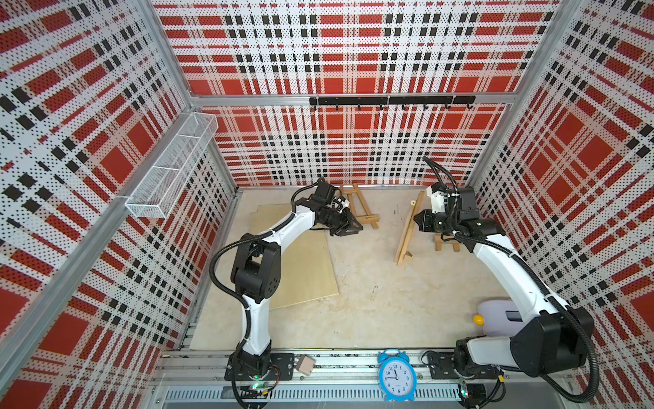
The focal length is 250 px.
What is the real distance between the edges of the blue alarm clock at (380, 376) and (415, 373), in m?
0.101
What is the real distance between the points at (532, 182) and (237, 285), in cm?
98.8
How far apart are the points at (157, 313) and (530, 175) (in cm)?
130.9
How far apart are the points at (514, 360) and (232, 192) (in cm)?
123.1
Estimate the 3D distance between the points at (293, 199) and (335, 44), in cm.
50.8
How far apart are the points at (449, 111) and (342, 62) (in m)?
0.457
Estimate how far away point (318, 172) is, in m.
1.236
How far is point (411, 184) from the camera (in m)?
1.274
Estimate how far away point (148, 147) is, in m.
0.742
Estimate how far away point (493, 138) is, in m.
1.040
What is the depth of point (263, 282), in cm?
52.9
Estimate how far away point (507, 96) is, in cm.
91.2
